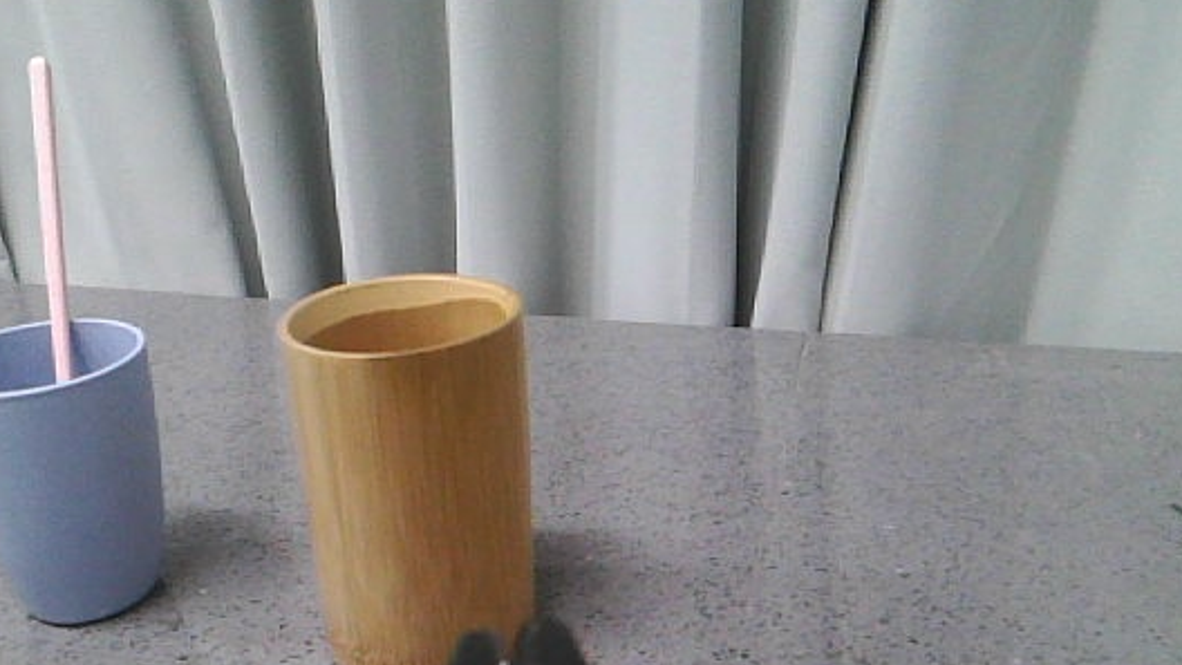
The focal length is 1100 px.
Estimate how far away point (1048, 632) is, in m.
0.40
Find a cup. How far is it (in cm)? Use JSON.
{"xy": [45, 473], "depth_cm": 39.2}
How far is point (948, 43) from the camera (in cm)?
59.8
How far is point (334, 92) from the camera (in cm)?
72.3
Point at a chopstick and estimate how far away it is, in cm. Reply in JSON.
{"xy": [45, 211], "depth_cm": 44.1}
